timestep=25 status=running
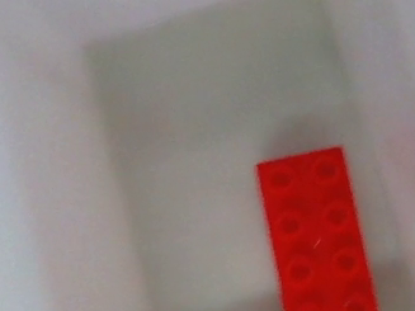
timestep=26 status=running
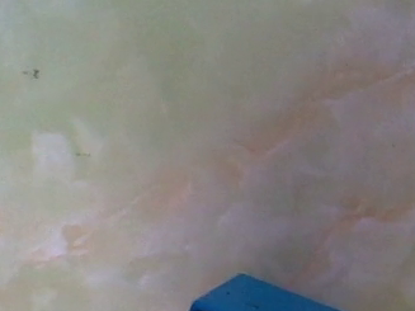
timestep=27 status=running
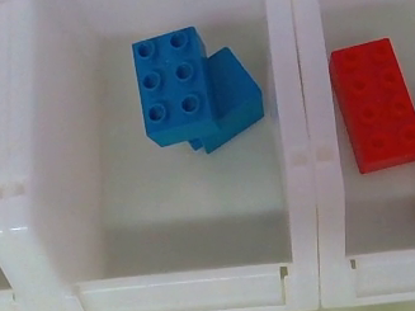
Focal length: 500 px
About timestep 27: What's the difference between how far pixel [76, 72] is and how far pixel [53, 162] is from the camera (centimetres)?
4.2
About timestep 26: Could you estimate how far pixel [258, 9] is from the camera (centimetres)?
13.6
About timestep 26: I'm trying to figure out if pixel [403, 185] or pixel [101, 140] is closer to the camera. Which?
pixel [403, 185]
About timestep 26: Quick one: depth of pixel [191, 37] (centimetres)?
14.1
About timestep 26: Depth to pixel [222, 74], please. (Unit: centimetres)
13.8
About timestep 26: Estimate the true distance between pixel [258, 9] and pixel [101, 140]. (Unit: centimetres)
5.7
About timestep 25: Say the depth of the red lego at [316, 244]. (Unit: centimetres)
16.4
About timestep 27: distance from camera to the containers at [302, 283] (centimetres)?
20.5
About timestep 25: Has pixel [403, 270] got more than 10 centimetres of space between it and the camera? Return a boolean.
True
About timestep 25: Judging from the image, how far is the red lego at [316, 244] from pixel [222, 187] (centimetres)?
4.7
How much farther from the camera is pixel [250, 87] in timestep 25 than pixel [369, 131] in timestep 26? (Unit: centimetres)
7.4
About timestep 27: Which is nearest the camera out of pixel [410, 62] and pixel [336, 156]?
pixel [336, 156]
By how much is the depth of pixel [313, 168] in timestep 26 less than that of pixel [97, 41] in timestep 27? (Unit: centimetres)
17.3
